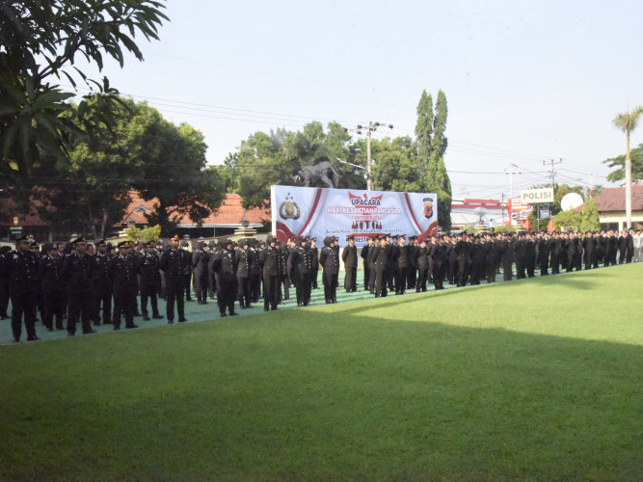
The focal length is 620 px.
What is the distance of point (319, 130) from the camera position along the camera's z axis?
5585 cm

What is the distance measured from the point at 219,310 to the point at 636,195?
4782cm

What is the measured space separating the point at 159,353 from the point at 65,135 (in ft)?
19.1

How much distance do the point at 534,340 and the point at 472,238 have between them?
43.3 ft

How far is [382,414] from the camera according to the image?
574 cm

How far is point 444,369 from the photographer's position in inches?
294

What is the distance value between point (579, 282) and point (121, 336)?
15.0m

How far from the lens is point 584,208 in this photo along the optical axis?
1695 inches

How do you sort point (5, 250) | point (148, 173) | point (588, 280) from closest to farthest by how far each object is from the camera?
1. point (5, 250)
2. point (588, 280)
3. point (148, 173)

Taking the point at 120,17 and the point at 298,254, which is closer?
the point at 120,17

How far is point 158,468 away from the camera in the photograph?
178 inches

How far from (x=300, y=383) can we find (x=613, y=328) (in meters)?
6.17

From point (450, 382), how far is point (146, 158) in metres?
35.1

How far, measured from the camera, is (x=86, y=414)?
19.6 feet

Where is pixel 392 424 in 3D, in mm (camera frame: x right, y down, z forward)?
(626, 1612, 5428)

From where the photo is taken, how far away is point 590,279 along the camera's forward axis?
21.4m

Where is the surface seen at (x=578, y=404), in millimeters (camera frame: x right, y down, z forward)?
(2455, 1559, 5885)

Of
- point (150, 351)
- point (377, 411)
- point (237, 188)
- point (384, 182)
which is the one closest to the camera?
point (377, 411)

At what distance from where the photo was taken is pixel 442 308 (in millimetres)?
13774

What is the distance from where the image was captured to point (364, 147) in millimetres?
56562

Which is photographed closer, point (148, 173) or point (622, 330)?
point (622, 330)

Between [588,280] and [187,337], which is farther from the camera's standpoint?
[588,280]

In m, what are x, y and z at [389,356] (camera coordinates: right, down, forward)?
(0.93, 1.56, 8.40)
